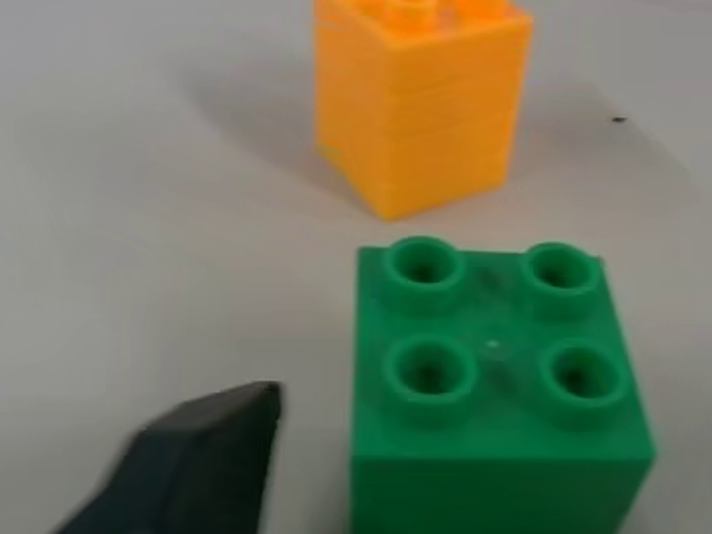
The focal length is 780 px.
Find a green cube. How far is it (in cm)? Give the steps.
Position in the image: (503, 448)
Edges: (354, 424), (648, 430)
Span in the image = sqrt((648 - 354)**2 + (430 - 424)**2) = 294 px
Real span ~ 3.3 cm
Distance from the camera = focal length * real span / span in the image = 780 * 3.3 / 294 = 8.8 cm
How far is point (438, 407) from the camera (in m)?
0.08
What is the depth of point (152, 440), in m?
0.07
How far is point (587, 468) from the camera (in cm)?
8.6
